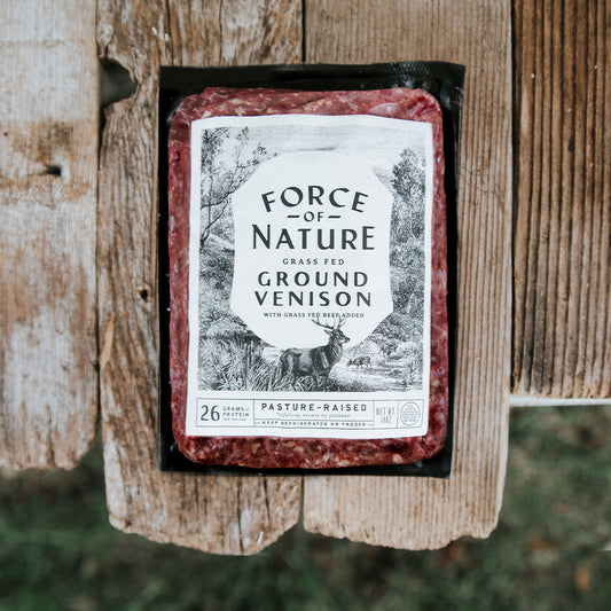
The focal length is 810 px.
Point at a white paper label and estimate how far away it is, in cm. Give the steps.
Location: (310, 277)
Edges: (307, 436), (312, 117)
Size in the image = √((312 - 307)² + (436 - 117)²) = 319 px
Actual size ≈ 14.5 cm
Depth = focal length · actual size / size in the image = 810 · 14.5 / 319 = 36.8 cm
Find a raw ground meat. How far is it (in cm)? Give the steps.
Location: (179, 283)
Edges: (289, 91), (316, 465)
Size in the image = √((316 - 289)² + (465 - 91)²) = 375 px
Actual size ≈ 17.5 cm
Depth = focal length · actual size / size in the image = 810 · 17.5 / 375 = 37.8 cm
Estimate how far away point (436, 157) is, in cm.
37.5
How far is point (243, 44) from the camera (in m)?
0.388
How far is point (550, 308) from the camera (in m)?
0.395
